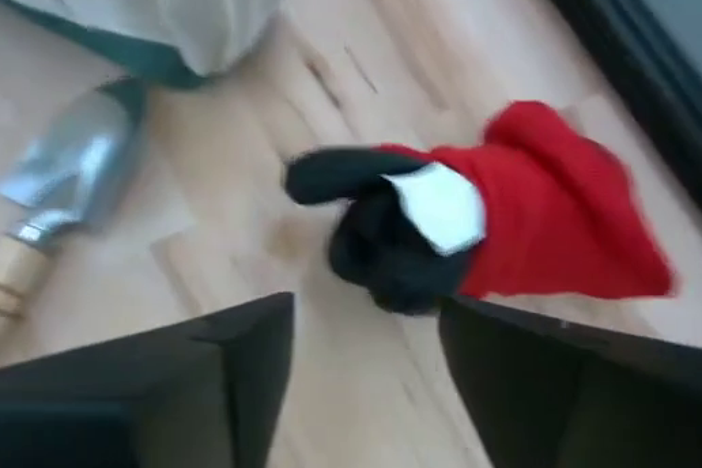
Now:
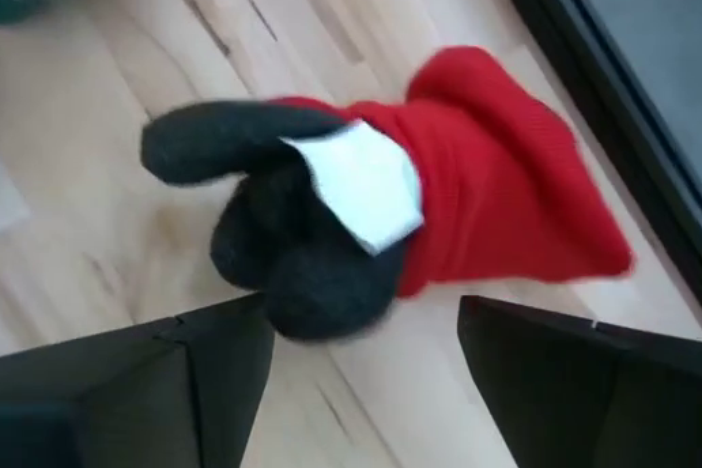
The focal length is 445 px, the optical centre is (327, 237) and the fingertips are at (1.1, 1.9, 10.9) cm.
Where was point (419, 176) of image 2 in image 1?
[483, 203]
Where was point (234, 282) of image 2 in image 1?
[341, 274]
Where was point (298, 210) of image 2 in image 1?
[389, 224]
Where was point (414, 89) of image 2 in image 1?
[485, 135]
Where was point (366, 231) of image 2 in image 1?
[438, 239]
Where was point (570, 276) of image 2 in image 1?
[623, 295]
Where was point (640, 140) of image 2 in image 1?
out of view
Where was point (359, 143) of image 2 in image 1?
[437, 178]
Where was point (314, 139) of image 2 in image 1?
[404, 175]
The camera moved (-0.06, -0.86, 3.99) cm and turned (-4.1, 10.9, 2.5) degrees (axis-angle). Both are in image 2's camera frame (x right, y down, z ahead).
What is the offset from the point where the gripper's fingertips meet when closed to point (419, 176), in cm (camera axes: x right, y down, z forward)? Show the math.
Match in image 1: (483, 203)
Lens distortion: small
Without the rotation = (483, 203) rotated by (4.1, -10.9, -2.5) degrees = (392, 168)
Shift in x = 392 − 419 = -27 px
Pixels from centre = 392 − 327 = 65 px
Depth = (focal length × move right − pixels from centre × move ahead) / shift = (445 × (-0.06) − 65 × 3.99) / (-27) = (-26.7 − 259.35) / (-27) = -286.05 / (-27) = 10.6 cm
Right of the camera = (x − centre x) × depth / focal length = (419 − 327) × 10.6 / 445 = 2.2 cm
Down from the camera = (y − centre y) × depth / focal length = (176 − 237) × 10.6 / 445 = -1.5 cm
Offset = (right, down, depth) − fingertips = (2.2, -1.5, 10.6) − (1.1, 1.9, 10.9) = (1.1, -3.4, -0.3) cm
Between the fingers? no
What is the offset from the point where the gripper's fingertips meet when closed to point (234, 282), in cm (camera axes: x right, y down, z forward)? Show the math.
Match in image 1: (341, 274)
Lens distortion: small
Without the rotation = (341, 274) rotated by (4.1, -10.9, -2.5) degrees = (257, 243)
Shift in y = 243 − 282 = -39 px
Pixels from centre = 243 − 237 = 6 px
Depth = (focal length × move down − pixels from centre × move ahead) / shift = (445 × (-0.86) − 6 × 3.99) / (-39) = (-382.7 − 23.94) / (-39) = -406.64 / (-39) = 10.4 cm
Right of the camera = (x − centre x) × depth / focal length = (234 − 327) × 10.4 / 445 = -2.2 cm
Down from the camera = (y − centre y) × depth / focal length = (282 − 237) × 10.4 / 445 = 1.1 cm
Offset = (right, down, depth) − fingertips = (-2.2, 1.1, 10.4) − (1.1, 1.9, 10.9) = (-3.3, -0.8, -0.5) cm
Between the fingers? maybe
